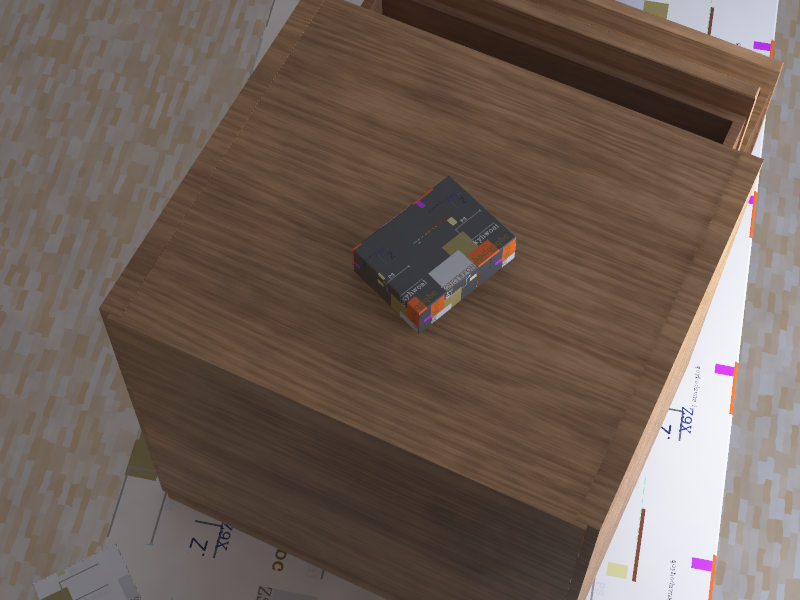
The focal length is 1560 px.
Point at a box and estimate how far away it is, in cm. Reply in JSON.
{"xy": [433, 253], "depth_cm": 107.0}
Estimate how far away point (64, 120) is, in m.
2.301
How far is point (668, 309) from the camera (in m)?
1.084
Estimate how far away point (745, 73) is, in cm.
142.8
